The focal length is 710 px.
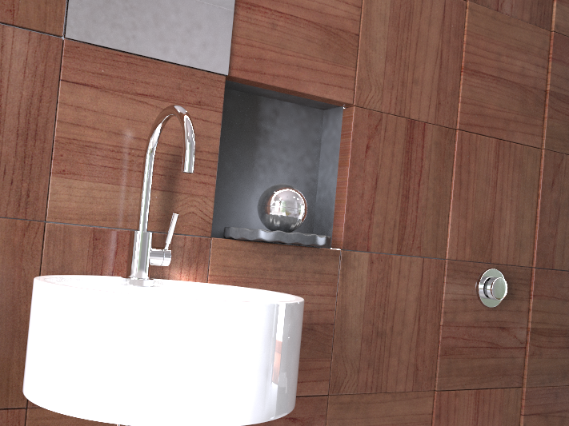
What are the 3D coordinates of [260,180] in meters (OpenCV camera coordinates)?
(-0.05, -0.07, 1.57)

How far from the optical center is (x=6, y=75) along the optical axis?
1179 mm

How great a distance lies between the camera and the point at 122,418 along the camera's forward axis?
0.90 m

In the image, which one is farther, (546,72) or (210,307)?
(546,72)

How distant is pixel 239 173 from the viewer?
154 cm

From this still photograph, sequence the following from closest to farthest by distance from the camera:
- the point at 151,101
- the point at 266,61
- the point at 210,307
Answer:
the point at 210,307, the point at 151,101, the point at 266,61

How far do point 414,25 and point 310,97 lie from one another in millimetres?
329

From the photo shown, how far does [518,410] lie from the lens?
1.85 meters

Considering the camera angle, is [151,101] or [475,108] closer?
[151,101]

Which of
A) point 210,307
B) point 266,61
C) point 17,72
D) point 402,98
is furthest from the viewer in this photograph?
point 402,98

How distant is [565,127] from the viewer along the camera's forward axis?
1937mm

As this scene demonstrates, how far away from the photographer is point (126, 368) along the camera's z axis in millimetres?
903

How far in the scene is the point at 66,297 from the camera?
0.94m

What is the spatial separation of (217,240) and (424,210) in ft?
1.80

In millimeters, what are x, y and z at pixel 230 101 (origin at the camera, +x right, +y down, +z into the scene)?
(-117, -239, 1531)

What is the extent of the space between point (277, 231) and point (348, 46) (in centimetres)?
47

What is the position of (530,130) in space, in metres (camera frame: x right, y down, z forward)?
(0.65, -0.22, 1.87)

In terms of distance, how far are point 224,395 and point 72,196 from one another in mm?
500

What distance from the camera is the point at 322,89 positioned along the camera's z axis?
4.99 feet

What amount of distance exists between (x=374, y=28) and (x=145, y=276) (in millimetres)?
775

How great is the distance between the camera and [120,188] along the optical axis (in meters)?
1.28

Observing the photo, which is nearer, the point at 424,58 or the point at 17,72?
the point at 17,72

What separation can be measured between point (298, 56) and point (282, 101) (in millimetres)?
141
